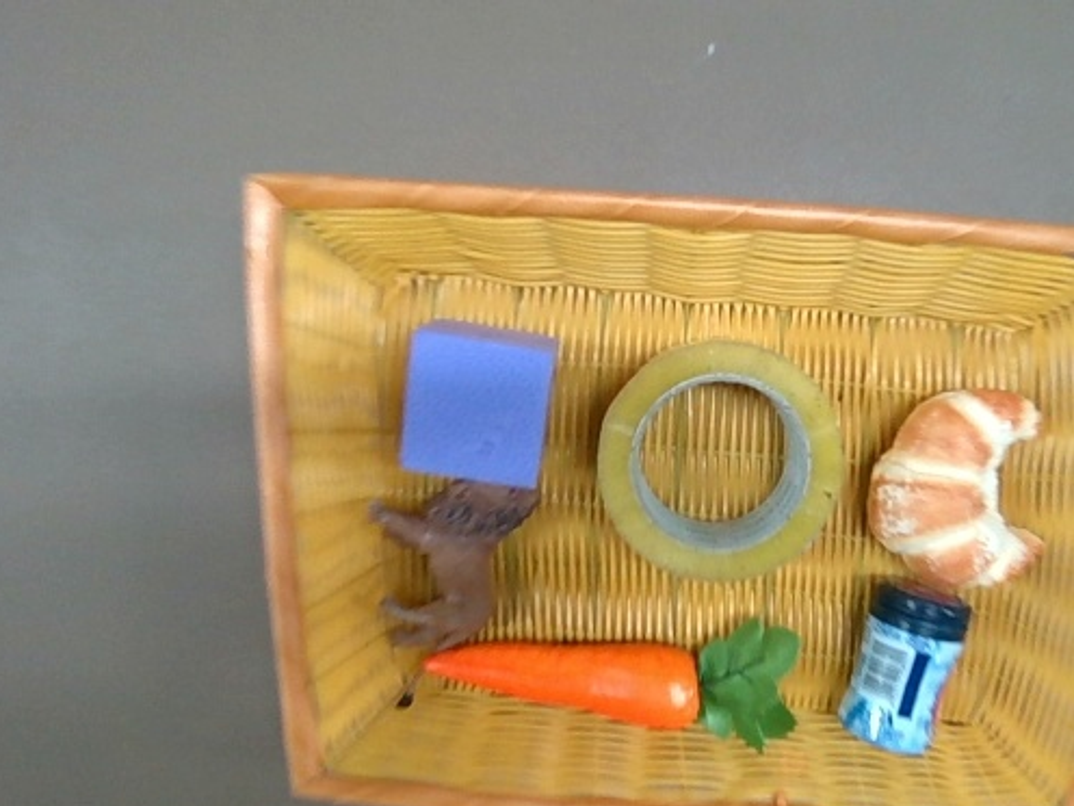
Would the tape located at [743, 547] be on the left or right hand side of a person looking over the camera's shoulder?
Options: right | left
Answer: right
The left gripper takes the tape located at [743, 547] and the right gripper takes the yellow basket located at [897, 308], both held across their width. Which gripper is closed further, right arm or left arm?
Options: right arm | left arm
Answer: left arm
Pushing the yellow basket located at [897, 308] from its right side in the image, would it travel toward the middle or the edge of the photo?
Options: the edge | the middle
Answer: the middle
